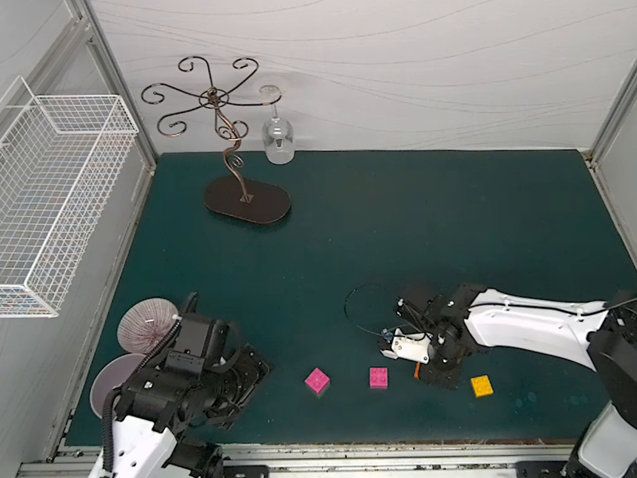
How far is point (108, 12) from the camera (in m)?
0.963
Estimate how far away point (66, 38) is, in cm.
88.9
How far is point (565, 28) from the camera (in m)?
0.980
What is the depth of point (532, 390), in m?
0.856
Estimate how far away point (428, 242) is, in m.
1.069
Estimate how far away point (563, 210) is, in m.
1.138
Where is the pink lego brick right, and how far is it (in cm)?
(378, 377), 85.3 cm
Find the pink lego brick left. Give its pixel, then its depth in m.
(318, 381), 0.825 m
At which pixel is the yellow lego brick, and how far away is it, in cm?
(481, 384), 85.6 cm
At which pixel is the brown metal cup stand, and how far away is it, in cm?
(236, 198), 111.6 cm
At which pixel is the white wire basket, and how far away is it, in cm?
(6, 231), 69.2 cm
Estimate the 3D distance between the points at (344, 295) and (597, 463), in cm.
42.2
